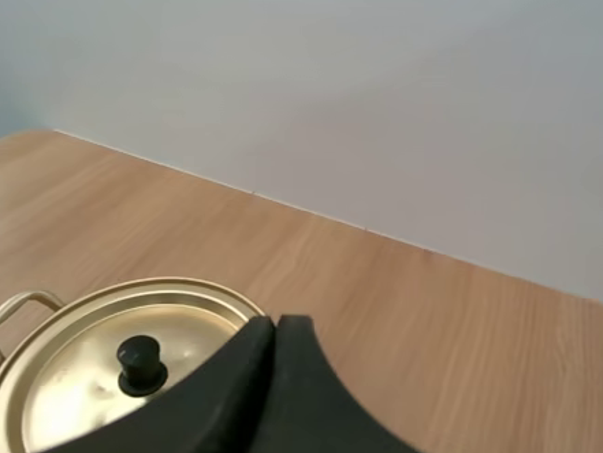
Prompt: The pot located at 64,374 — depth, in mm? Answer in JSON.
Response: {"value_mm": 331}

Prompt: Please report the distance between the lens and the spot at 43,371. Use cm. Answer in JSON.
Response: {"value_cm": 33}

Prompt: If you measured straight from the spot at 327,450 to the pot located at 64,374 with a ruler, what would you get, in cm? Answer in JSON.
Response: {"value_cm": 31}

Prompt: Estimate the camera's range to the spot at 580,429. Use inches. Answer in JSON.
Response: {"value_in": 15}

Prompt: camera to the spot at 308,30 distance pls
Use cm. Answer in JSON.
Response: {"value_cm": 46}

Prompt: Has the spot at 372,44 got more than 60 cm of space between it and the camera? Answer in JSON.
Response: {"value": false}

